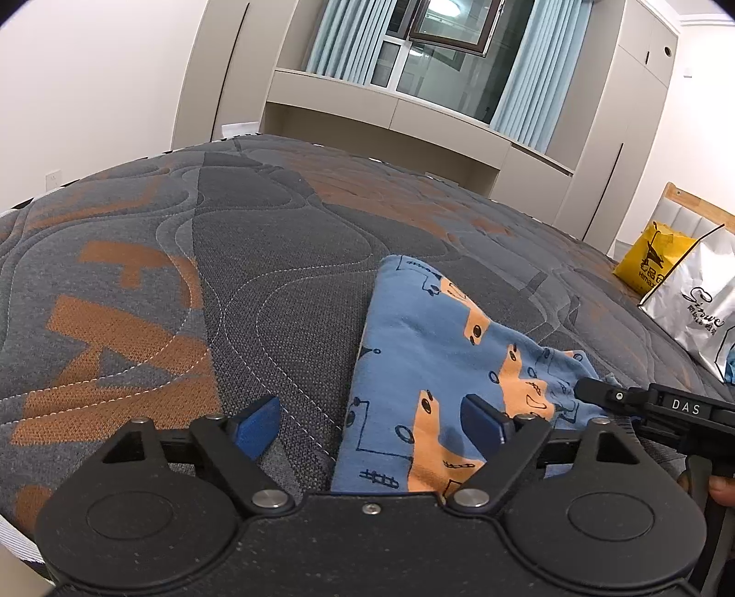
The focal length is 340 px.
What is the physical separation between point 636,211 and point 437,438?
2456 millimetres

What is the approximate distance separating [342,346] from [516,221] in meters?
1.07

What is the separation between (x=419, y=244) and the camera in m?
0.49

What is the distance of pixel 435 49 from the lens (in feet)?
6.32

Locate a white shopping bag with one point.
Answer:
(703, 302)

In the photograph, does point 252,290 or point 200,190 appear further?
point 200,190

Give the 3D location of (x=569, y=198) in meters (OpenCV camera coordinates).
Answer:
(1.239, -0.749, 1.801)

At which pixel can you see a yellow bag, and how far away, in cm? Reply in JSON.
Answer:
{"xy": [648, 266], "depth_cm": 81.5}

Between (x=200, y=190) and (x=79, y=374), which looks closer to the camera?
(x=79, y=374)

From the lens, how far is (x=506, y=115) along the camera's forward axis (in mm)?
1923

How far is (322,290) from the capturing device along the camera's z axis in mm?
294

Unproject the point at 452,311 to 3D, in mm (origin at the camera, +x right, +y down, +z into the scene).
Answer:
(51, -4, 215)

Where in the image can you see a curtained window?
(440,41)

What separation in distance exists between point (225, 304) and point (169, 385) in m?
0.09

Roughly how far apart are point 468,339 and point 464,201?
3.069 feet

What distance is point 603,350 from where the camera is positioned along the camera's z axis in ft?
1.27

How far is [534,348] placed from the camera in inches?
9.13

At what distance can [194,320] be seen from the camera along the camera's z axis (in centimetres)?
20.9

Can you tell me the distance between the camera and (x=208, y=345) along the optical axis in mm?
195

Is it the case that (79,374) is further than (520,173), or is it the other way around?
(520,173)
